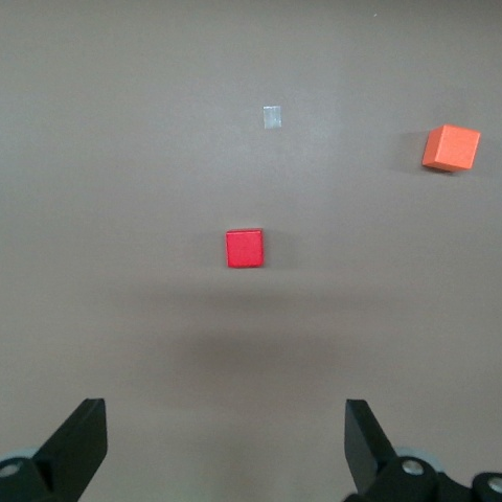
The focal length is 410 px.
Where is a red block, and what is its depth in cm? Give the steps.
Position in the image: (243, 243)
Edge pixels: (244, 229), (244, 267)
Size in the image = 267 - 229 = 38 px
Real size ≈ 5.1 cm
Distance = focal length * real size / size in the image = 410 * 5.1 / 38 = 55.0 cm
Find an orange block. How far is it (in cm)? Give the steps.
Position in the image: (452, 145)
Edge pixels: (426, 142), (475, 154)
Size in the image = sqrt((475 - 426)^2 + (154 - 142)^2) = 50 px
Real size ≈ 6.3 cm
Distance = focal length * real size / size in the image = 410 * 6.3 / 50 = 51.7 cm
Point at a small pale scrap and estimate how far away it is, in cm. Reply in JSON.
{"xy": [271, 112], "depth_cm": 56.4}
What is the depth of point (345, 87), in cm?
55.5
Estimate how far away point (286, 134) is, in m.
0.567
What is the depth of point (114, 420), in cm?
64.1
